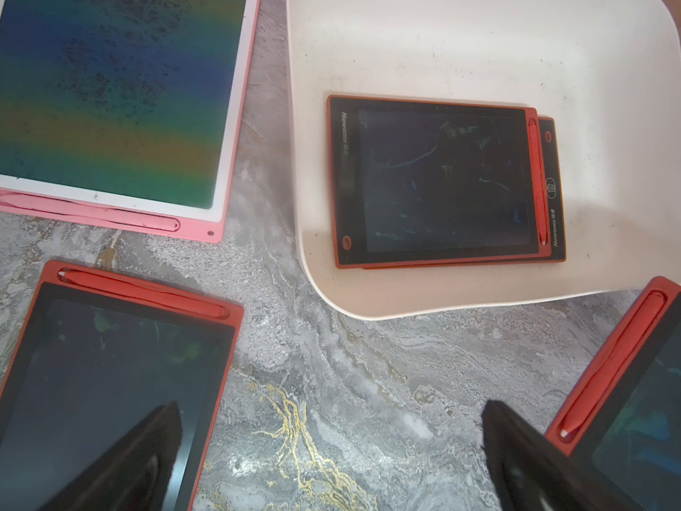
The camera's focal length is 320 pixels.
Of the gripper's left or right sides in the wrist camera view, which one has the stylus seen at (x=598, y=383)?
right

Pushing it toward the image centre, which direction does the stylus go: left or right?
left

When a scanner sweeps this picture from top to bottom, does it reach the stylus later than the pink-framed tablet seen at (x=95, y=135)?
yes

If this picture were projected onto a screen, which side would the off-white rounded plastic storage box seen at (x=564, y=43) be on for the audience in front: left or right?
right

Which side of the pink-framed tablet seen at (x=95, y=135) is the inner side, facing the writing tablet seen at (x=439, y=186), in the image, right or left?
right

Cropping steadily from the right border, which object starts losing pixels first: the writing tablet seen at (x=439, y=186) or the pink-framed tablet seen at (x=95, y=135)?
the writing tablet

